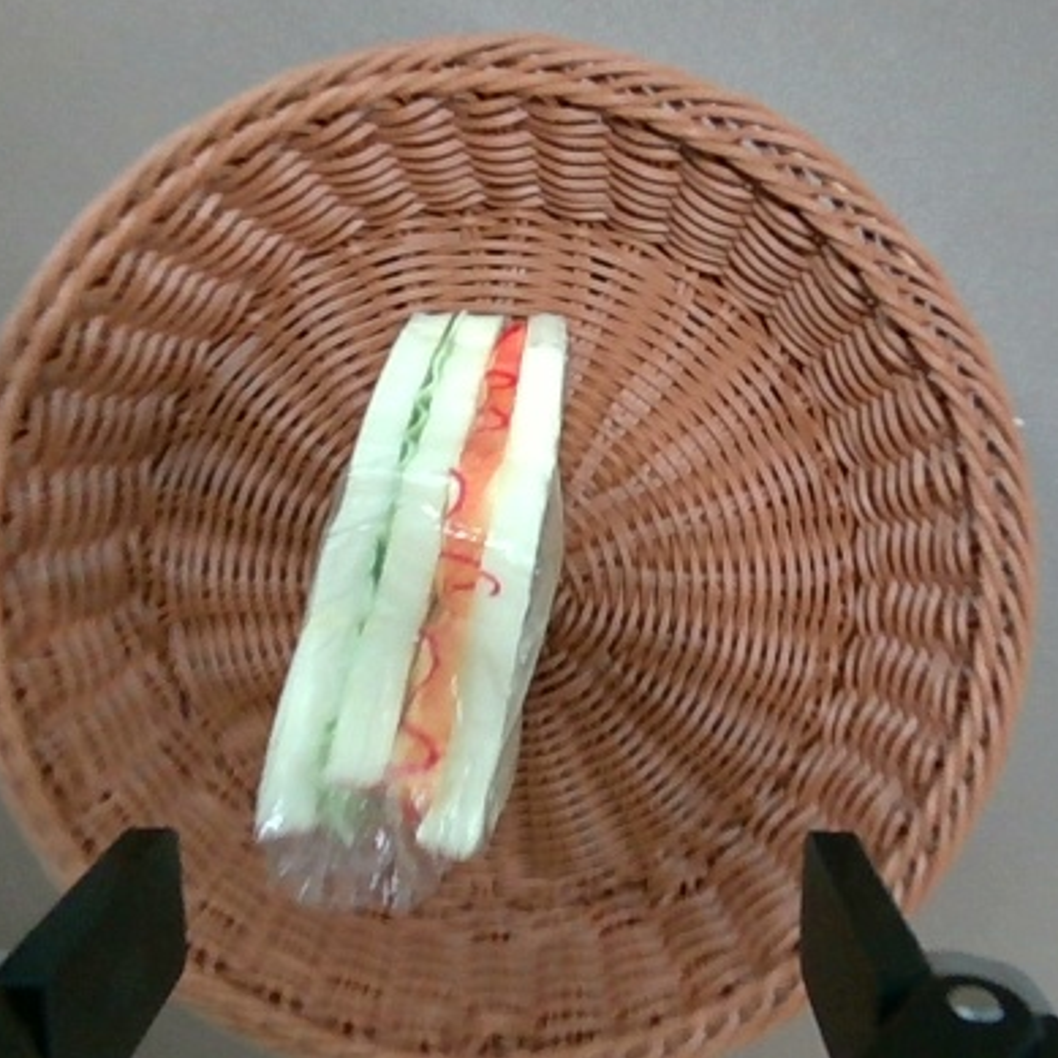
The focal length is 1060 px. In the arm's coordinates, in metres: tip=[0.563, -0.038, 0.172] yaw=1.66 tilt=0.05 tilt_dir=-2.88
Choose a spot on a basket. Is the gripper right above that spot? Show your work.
Basket: pixel (790, 523)
Spot straight below the gripper: (525, 701)
Offset right in the image ≈ 0.076 m
Offset up in the image ≈ 0.028 m
Image right, in the arm's axes = (cos(yaw), sin(yaw)) = (cos(1.66), sin(1.66)) = (-0.089, 0.996)
Image up, in the arm's axes = (-sin(yaw), cos(yaw)) = (-0.996, -0.089)
Move = offset right * image right + offset up * image up = 0.076 * (-0.089, 0.996) + 0.028 * (-0.996, -0.089) = (-0.035, 0.073) m
Goal = tip + move = (0.563, -0.038) + (-0.035, 0.073) = (0.528, 0.035) m
Distance to move = sqrt((-0.035)^2 + 0.073^2) = 0.081 m
Lined up (within 0.02 m)? 0.081 >= 0.02, so no
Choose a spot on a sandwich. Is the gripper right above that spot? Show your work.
Sandwich: pixel (422, 618)
Spot straight below the gripper: (525, 701)
Offset right in the image ≈ -0.023 m
Offset up in the image ≈ 0.019 m
Image right, in the arm's axes = (cos(yaw), sin(yaw)) = (cos(1.66), sin(1.66)) = (-0.089, 0.996)
Image up, in the arm's axes = (-sin(yaw), cos(yaw)) = (-0.996, -0.089)
Move = offset right * image right + offset up * image up = -0.023 * (-0.089, 0.996) + 0.019 * (-0.996, -0.089) = (-0.017, -0.025) m
Goal = tip + move = (0.563, -0.038) + (-0.017, -0.025) = (0.546, -0.063) m
Distance to move = sqrt((-0.017)^2 + (-0.025)^2) = 0.030 m
Lined up (within 0.02 m)? 0.030 >= 0.02, so no
